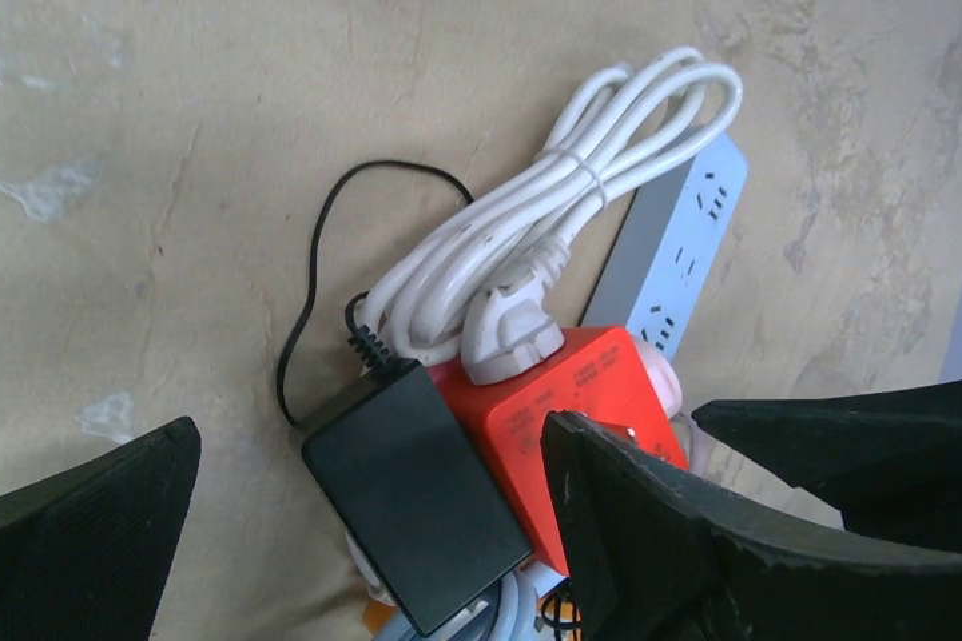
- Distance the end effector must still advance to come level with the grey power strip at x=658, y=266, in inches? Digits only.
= 4.4
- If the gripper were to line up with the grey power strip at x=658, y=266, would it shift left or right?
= right
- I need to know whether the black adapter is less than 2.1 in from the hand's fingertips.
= Yes.
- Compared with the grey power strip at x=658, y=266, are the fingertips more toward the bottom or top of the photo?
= Bottom.
